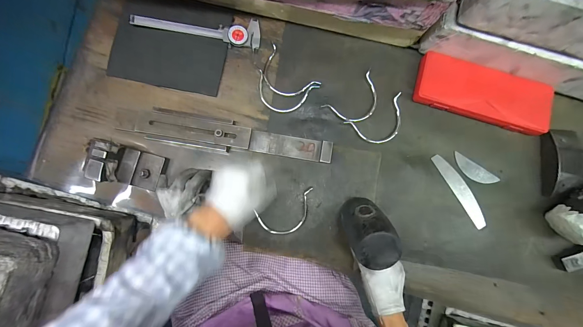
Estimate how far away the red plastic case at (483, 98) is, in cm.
49.1
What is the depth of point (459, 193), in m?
0.490
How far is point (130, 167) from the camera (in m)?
0.403
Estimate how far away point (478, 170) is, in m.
0.497
